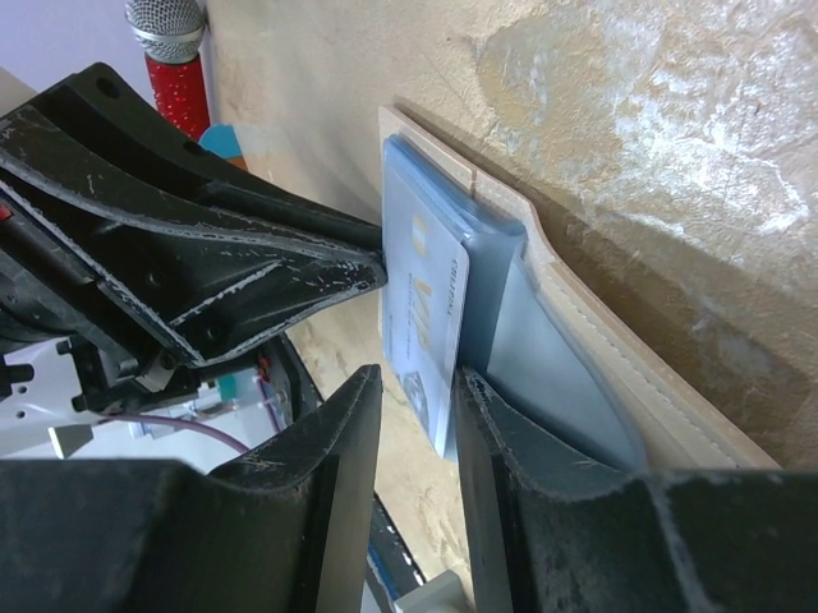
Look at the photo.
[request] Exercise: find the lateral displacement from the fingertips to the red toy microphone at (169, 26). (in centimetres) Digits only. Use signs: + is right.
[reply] -17.0
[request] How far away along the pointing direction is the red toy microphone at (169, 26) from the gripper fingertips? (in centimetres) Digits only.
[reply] 28.8
